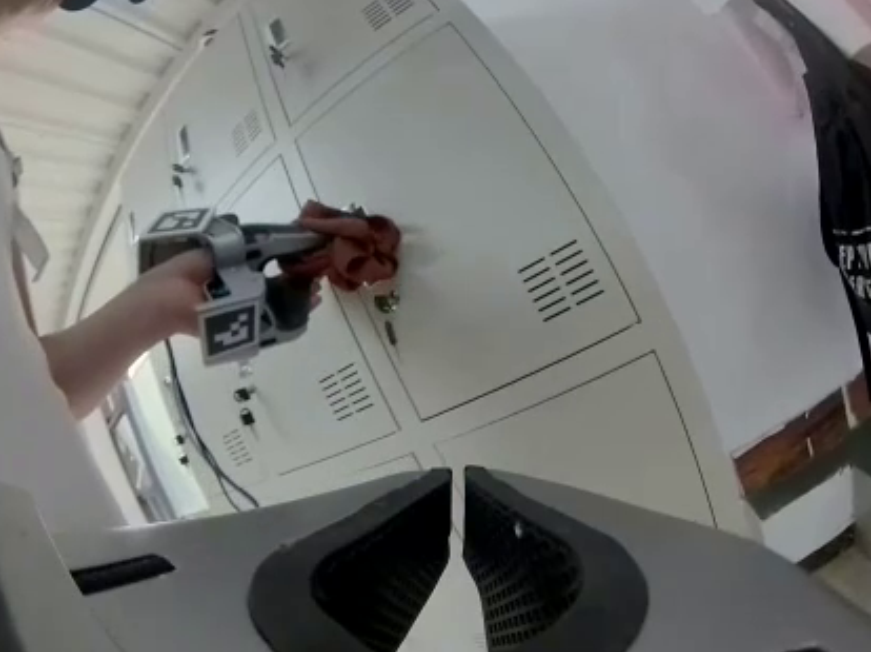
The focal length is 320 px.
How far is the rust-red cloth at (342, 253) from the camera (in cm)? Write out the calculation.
True size ≈ 8.2 cm
Endpoints: (334, 287), (352, 216)
Size in the image = √((352 - 334)² + (287 - 216)²) = 73 px
Distance = focal length · true size / size in the image = 320 · 8.2 / 73 = 35.9 cm
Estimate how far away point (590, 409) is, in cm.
29.7
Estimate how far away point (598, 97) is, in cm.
65.0
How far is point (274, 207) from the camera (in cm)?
40.6
